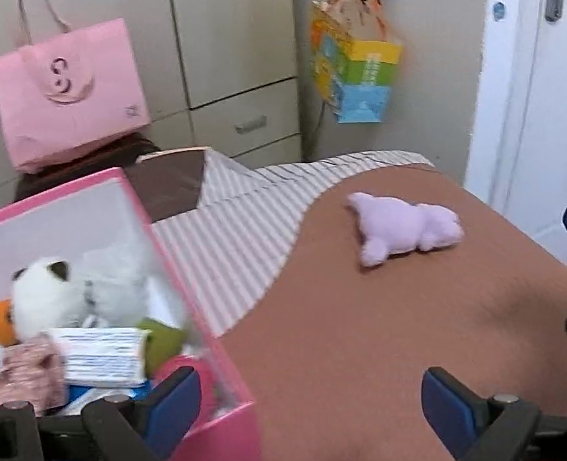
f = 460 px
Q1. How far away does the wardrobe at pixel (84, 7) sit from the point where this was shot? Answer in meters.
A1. It's about 0.892 m away.

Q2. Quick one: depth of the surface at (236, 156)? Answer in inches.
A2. About 53.3 in from the camera.

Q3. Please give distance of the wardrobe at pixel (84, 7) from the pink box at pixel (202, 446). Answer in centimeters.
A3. My estimate is 100.8 cm.

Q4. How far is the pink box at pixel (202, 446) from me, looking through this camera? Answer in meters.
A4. It's 0.202 m away.

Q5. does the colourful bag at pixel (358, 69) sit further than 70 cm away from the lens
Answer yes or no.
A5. yes

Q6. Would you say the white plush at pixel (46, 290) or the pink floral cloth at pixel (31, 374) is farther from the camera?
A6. The white plush is deeper.

